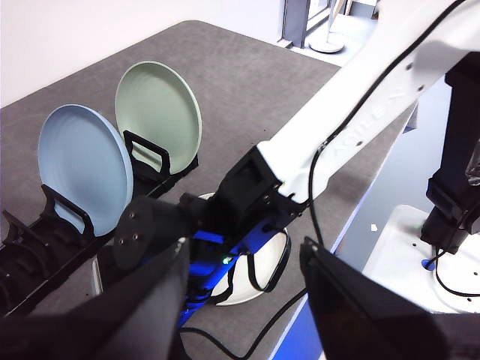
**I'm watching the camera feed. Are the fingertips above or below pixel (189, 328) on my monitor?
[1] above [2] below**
1

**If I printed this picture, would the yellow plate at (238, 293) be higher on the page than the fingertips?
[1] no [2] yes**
1

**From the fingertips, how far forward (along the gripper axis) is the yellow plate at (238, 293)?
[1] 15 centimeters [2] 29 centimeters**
2

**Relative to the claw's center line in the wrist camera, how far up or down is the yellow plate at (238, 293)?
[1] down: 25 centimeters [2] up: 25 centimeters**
1

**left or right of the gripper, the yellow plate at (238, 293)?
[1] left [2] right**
1

